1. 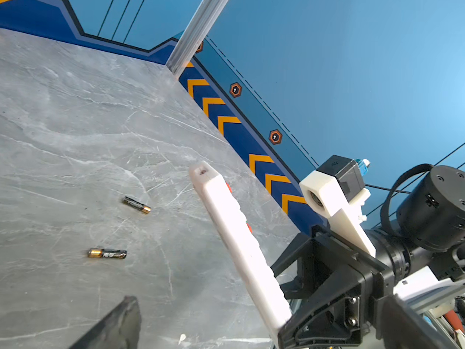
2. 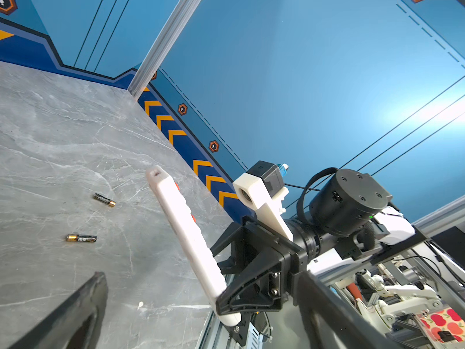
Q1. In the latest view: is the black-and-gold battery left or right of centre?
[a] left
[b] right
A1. a

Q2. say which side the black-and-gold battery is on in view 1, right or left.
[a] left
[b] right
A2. a

